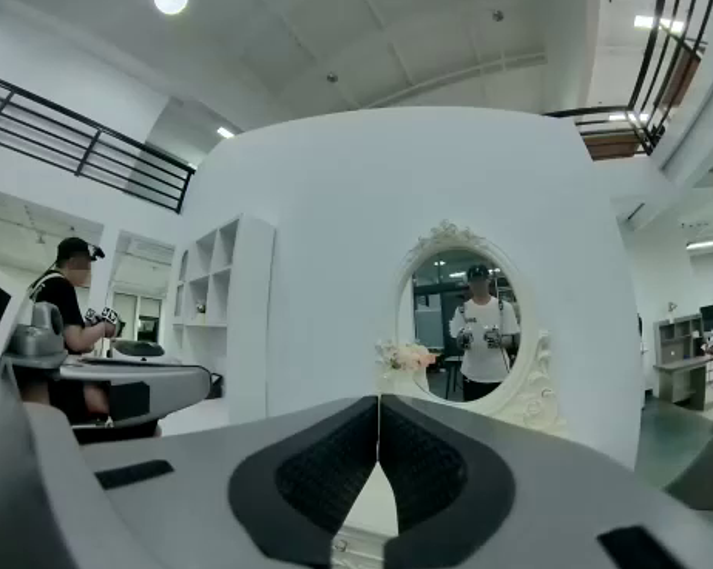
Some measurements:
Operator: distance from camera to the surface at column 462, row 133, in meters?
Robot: 0.867 meters.
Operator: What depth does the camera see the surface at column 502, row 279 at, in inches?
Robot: Around 27.8 inches.
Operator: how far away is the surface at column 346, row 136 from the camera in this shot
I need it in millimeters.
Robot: It's roughly 1268 millimeters from the lens.
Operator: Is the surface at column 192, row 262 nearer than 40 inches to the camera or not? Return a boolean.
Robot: False
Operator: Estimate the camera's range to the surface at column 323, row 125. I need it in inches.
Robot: 56.3 inches from the camera.
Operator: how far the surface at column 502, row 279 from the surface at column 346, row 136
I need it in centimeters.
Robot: I'd say 118.3 centimeters.
